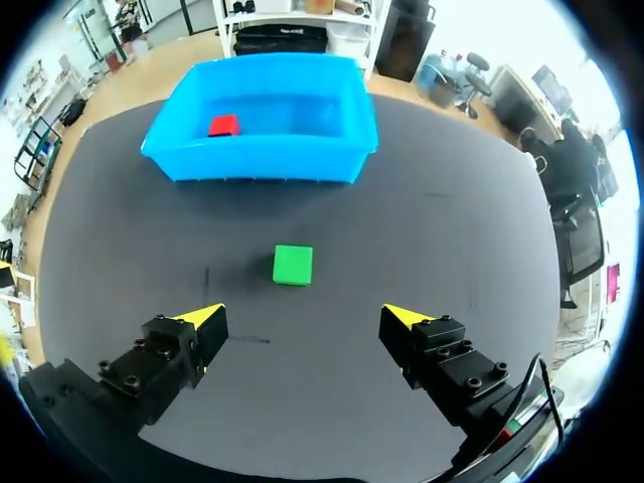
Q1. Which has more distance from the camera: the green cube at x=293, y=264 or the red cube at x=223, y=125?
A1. The red cube is more distant.

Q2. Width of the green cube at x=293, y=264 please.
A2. It measures about 3.2 centimeters.

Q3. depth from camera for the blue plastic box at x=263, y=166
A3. 19.7 centimeters from the camera.

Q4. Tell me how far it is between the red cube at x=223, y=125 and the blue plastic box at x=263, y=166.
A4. I get 8.0 centimeters.

